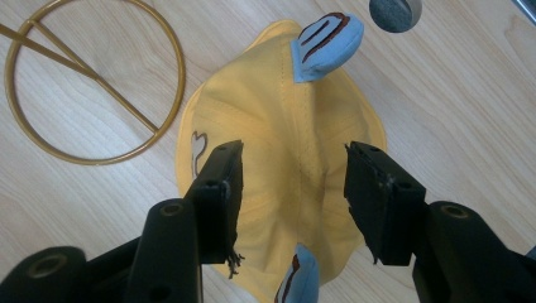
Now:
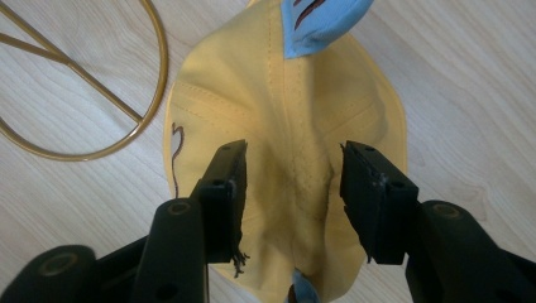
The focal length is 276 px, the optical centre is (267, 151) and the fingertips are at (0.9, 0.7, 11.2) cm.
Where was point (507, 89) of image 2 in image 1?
[468, 118]
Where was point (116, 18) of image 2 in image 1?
[142, 43]
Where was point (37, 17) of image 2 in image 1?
[73, 38]
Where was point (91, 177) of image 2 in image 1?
[107, 180]
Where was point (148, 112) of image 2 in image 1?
[164, 125]
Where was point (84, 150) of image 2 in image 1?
[102, 156]
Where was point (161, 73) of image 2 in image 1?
[178, 92]
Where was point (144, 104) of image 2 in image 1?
[161, 117]
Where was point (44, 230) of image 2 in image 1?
[57, 228]
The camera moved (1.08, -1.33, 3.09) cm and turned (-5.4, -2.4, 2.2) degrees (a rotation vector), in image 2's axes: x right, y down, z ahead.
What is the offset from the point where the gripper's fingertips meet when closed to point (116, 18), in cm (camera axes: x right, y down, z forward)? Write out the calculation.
Match in image 1: (142, 43)
Lens distortion: small
Corrected for the turn = (142, 43) rotated by (5.4, 2.4, -2.2) degrees = (146, 19)
Disparity in x = 146 - 116 = 30 px
Pixels from centre = 146 - 267 = -121 px
Depth = (focal length * move right - pixels from centre * move ahead) / disparity = (276 * 1.08 - (-121) * 3.09) / 30 = (298.08 - (-373.89)) / 30 = 671.97 / 30 = 22.4 cm
Right of the camera ≈ -12.4 cm
Down from the camera ≈ -10.9 cm
Offset = (right, down, depth) - fingertips = (-12.4, -10.9, 22.4) - (0.9, 0.7, 11.2) = (-13.3, -11.6, 11.2) cm
Is that point where the fingertips would close? no
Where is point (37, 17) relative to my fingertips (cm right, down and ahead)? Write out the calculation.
Match in image 1: (73, 38)
Lens distortion: small
Corrected for the turn = (73, 38) rotated by (5.4, 2.4, -2.2) degrees = (77, 18)
Disparity in x = 77 - 37 = 40 px
Pixels from centre = 77 - 267 = -190 px
Depth = (focal length * move right - pixels from centre * move ahead) / disparity = (276 * 1.08 - (-190) * 3.09) / 40 = (298.08 - (-587.1)) / 40 = 885.18 / 40 = 22.1 cm
Right of the camera ≈ -18.6 cm
Down from the camera ≈ -10.9 cm
Offset = (right, down, depth) - fingertips = (-18.6, -10.9, 22.1) - (0.9, 0.7, 11.2) = (-19.5, -11.6, 10.9) cm
Is that point where the fingertips would close? no
